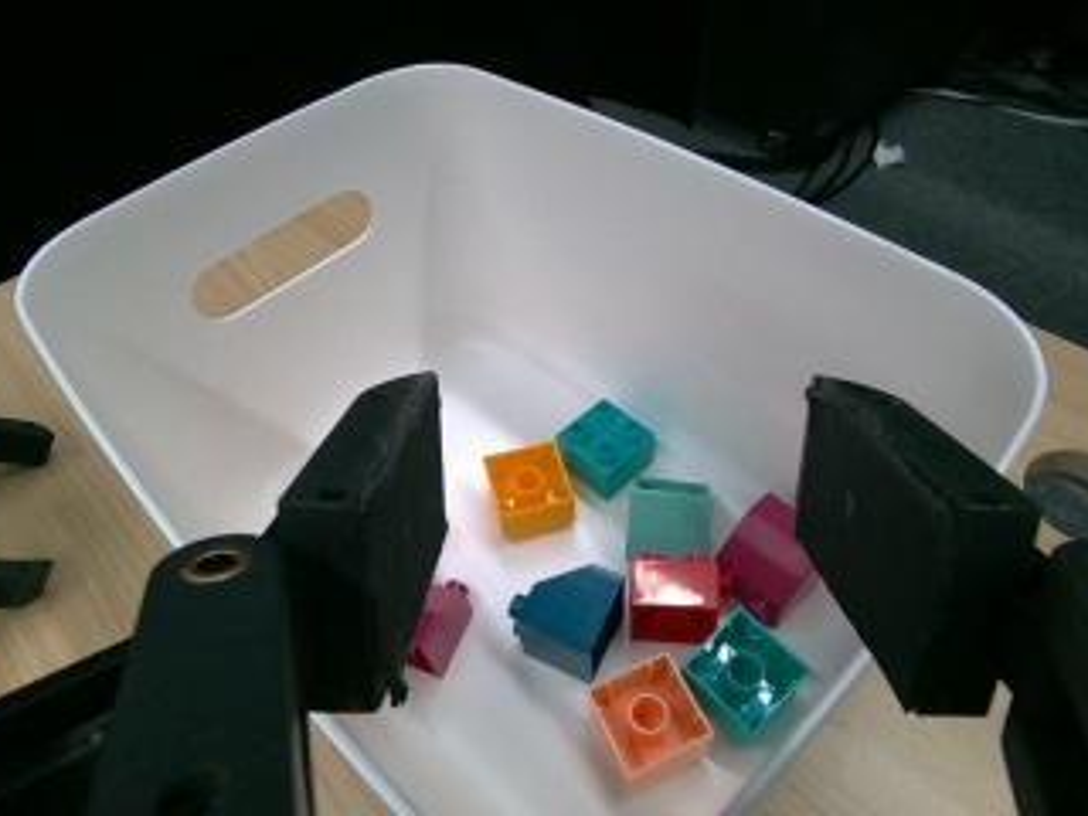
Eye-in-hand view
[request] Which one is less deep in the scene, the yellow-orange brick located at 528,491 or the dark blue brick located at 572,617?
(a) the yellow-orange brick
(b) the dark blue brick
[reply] b
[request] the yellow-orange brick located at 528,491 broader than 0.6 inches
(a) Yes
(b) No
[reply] a
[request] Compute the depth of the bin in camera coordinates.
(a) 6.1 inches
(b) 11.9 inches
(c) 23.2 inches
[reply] b
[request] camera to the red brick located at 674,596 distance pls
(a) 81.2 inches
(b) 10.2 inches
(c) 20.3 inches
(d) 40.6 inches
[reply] b
